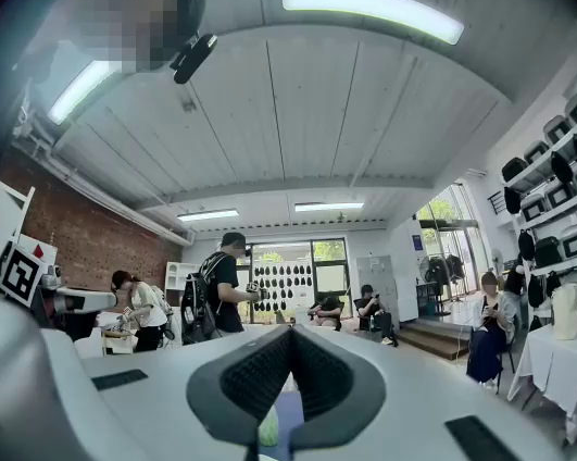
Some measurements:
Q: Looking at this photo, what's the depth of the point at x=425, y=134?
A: Approx. 160.6 centimeters
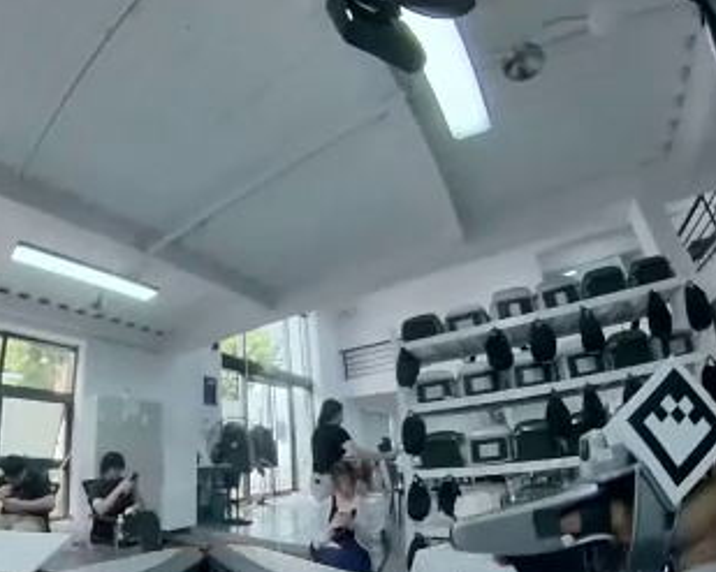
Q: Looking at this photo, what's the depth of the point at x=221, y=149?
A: Approx. 200.6 centimeters
